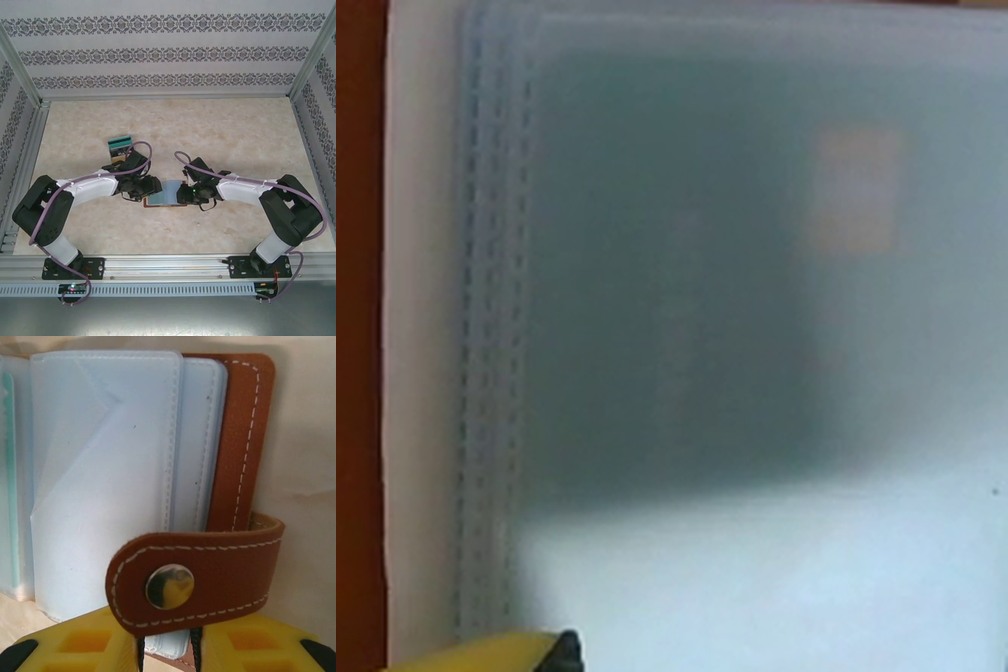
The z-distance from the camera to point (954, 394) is 10.7 cm.
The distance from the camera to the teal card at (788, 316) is 9.9 cm.
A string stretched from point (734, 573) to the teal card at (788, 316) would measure 2.4 cm.
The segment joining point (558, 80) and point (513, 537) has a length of 3.7 cm.
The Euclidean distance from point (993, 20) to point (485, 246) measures 4.6 cm.
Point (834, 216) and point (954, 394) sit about 2.2 cm from each other.
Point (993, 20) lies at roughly 9.8 cm from the camera.
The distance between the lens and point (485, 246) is 9.2 cm.
